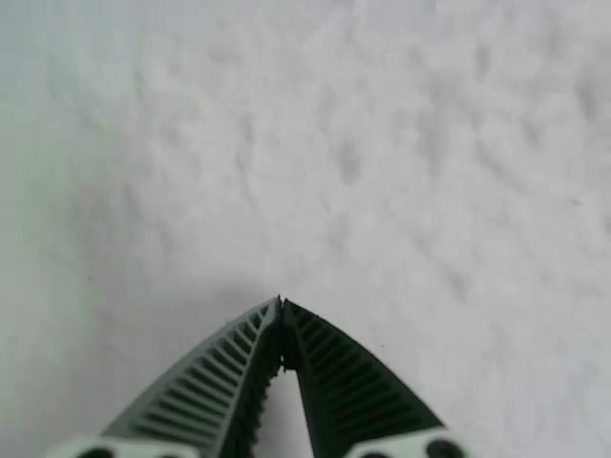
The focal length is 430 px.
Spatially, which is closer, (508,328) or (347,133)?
(508,328)

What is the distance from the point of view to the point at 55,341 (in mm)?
156

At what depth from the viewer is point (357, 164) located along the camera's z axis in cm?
14.7

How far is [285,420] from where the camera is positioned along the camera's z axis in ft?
0.445

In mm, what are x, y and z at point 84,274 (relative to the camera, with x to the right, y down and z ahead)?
(-82, 17, 159)

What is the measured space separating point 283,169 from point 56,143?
0.095 m

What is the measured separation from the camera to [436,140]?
0.144 meters

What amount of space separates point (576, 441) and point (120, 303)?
0.149 meters

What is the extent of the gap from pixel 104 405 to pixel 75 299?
0.128 feet

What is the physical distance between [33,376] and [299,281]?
103 mm

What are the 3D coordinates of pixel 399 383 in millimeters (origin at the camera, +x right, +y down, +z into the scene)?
(20, 33, 92)

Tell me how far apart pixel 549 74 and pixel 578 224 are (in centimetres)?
5.0

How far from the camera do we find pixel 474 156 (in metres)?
0.140

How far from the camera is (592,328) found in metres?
0.125

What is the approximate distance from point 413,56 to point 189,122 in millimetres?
85

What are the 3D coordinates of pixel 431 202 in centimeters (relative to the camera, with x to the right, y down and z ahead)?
(4.0, -0.8, 14.0)

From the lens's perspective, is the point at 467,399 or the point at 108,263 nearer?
the point at 467,399

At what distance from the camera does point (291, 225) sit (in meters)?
0.147

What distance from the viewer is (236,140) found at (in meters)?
0.158

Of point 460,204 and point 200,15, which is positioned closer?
point 460,204

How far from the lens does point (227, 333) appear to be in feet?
0.358

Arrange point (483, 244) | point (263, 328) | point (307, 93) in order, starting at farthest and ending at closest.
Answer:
point (307, 93), point (483, 244), point (263, 328)

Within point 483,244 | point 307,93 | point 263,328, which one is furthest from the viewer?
point 307,93
